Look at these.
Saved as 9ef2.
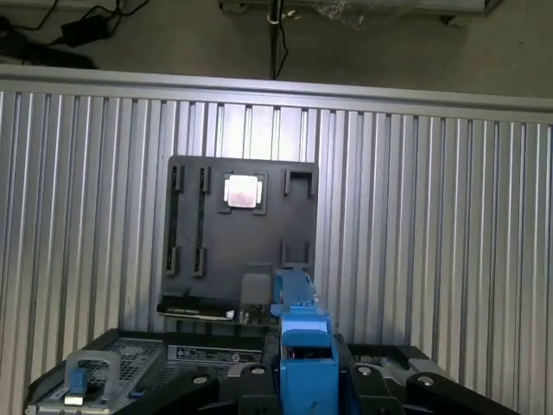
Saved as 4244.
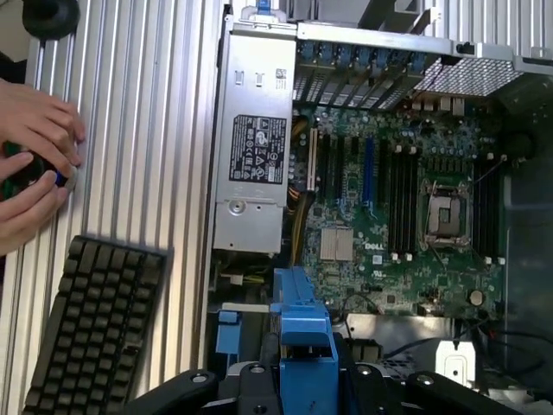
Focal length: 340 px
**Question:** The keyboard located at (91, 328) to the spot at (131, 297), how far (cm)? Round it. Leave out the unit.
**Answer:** 6

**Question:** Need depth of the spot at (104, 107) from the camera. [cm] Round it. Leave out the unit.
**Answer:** 48

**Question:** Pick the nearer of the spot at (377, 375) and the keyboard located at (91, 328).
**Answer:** spot at (377, 375)

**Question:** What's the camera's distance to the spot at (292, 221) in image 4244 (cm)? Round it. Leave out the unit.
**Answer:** 43

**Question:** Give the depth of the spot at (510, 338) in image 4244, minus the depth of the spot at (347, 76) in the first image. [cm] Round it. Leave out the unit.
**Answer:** -88

